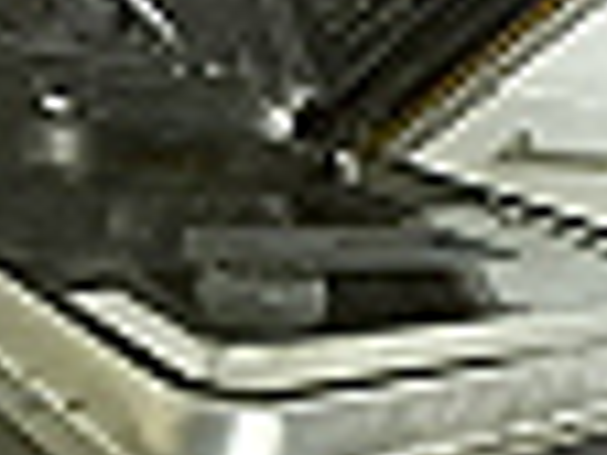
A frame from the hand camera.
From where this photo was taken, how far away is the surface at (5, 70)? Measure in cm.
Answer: 99.7 cm
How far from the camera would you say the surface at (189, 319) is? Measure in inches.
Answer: 15.6 in
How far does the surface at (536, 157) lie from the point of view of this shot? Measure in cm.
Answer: 117.0 cm
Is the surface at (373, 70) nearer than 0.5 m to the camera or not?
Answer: No
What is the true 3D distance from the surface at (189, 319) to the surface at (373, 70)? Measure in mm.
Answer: 721 mm
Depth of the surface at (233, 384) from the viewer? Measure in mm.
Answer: 353 mm
